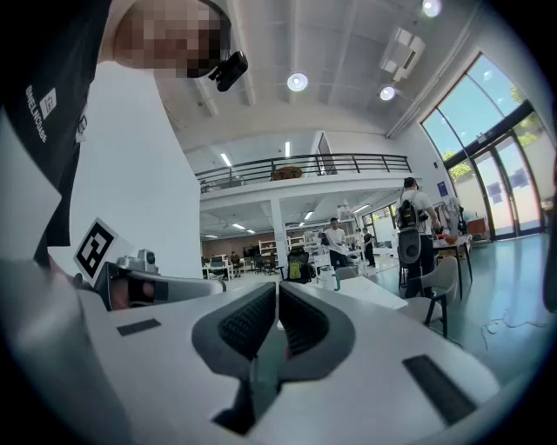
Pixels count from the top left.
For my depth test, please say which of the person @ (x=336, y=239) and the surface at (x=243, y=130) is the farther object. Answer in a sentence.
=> My answer is the surface at (x=243, y=130).
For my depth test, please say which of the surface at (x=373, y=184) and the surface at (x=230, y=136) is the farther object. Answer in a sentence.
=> My answer is the surface at (x=230, y=136).
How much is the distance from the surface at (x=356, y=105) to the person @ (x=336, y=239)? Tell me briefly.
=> Around 15.7 feet, point to point.
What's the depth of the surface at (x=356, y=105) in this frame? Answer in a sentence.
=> The depth is 11.2 feet.
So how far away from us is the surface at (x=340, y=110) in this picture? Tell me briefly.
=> Depth: 12.2 feet.
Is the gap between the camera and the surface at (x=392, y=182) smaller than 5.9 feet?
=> No.
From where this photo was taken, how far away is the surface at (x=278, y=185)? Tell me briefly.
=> Estimated at 11.0 feet.
